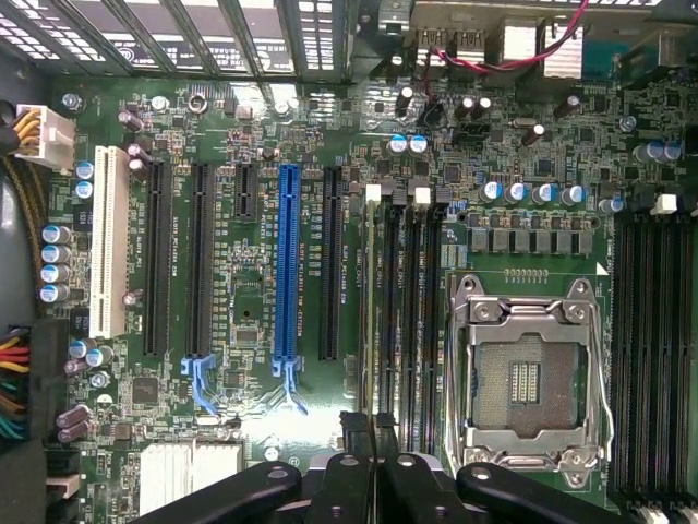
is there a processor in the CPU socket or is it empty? It's empty, with the contact pins exposed.
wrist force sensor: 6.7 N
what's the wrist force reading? 6.7 N
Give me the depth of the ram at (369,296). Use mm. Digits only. 206
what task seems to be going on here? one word Assembly
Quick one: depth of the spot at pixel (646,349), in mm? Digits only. 210
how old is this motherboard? Can't tell its age from the photo.
